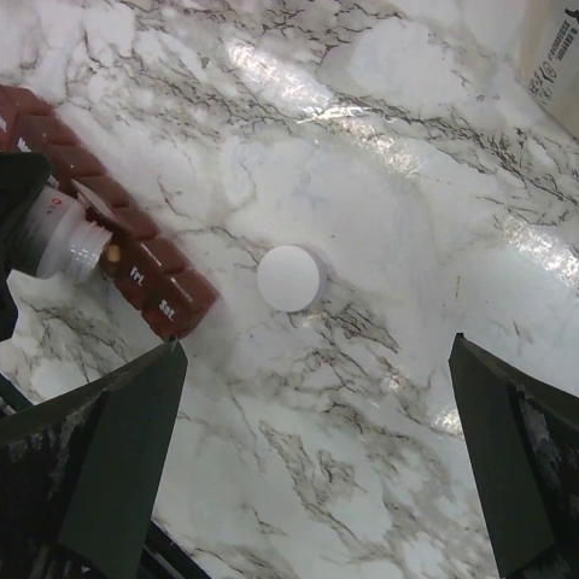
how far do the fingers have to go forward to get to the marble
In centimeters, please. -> 15.5 centimetres
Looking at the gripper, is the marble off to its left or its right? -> right
